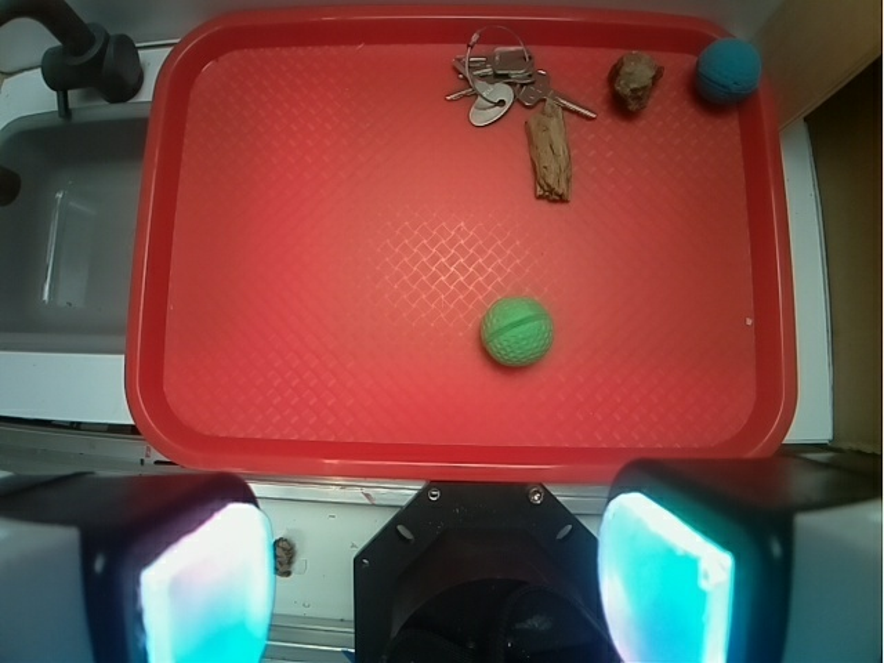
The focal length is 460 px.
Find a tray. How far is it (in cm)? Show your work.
Position in the image: (305, 276)
Edge pixels: (136, 243), (788, 243)
Span in the image = 788 - 136 = 652 px
Actual span ≈ 42.2 cm
Depth = focal length × actual span / span in the image = 460 × 42.2 / 652 = 29.8 cm
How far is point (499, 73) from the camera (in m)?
0.30
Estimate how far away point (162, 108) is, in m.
0.30
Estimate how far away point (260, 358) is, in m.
0.29
